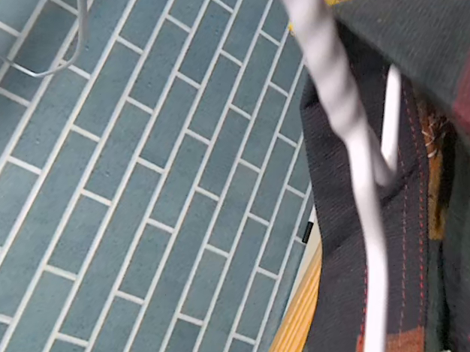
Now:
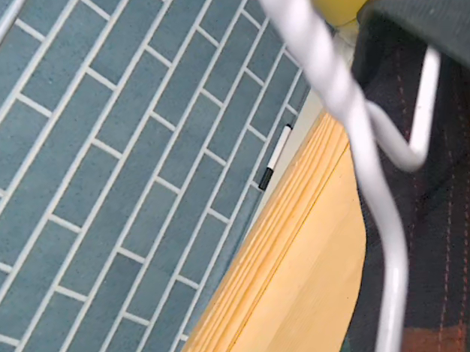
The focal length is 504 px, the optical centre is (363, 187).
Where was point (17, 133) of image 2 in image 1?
[84, 224]
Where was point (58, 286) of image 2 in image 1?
out of view
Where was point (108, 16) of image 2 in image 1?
[151, 110]
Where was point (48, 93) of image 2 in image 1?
[106, 185]
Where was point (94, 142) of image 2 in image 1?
[149, 221]
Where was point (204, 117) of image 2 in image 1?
[244, 184]
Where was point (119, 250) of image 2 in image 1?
[179, 315]
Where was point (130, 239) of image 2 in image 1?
[188, 305]
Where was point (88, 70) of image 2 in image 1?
[138, 159]
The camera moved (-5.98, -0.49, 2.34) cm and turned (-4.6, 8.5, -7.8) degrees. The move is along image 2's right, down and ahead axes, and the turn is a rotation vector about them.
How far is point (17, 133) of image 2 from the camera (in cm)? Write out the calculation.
Same point in image 1: (84, 224)
Lens distortion: small
Corrected for the turn = (84, 224) rotated by (4.6, -8.5, 7.8) degrees = (-23, 138)
Shift in x = -23 − 17 = -40 px
Pixels from centre = -23 − 363 = -386 px
Depth = (focal length × move right − pixels from centre × move ahead) / shift = (504 × (-5.98) − (-386) × 2.34) / (-40) = (-3013.92 − (-903.24)) / (-40) = -2110.68 / (-40) = 52.8 cm
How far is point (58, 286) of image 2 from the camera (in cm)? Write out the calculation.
Same point in image 1: out of view, so can't triangulate
Depth by eye ≈ 55.4 cm
